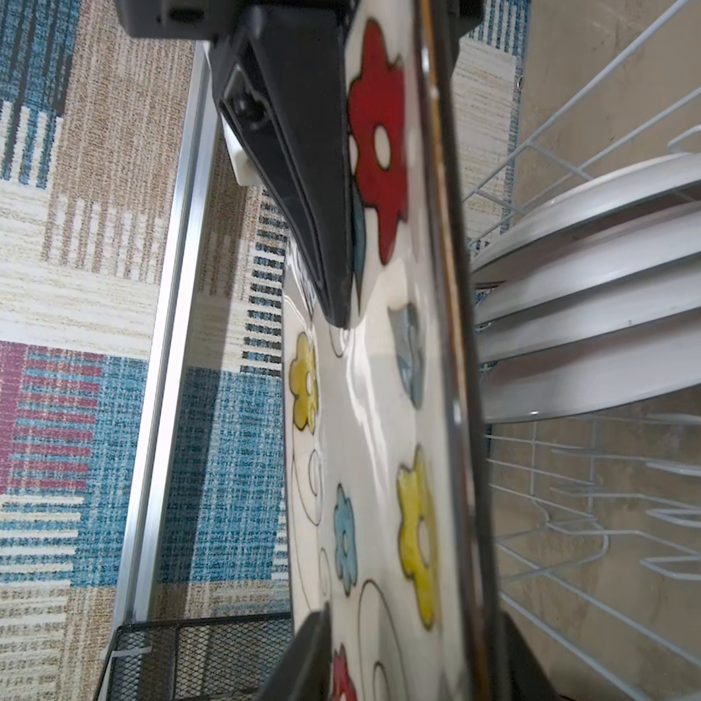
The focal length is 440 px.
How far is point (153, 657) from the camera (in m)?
0.427
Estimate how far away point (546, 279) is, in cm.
19.6
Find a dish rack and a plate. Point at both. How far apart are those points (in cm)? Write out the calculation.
Dish rack: pixel (562, 494), depth ≈ 43.2 cm
Plate: pixel (672, 290), depth ≈ 17.0 cm
Offset across the image ≈ 14.3 cm
Depth offset = 43.2 − 17.0 = 26.2 cm
Total distance = √(offset across the image² + depth offset²) = √(14.3² + 26.2²) = 29.8 cm
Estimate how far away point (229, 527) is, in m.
0.488
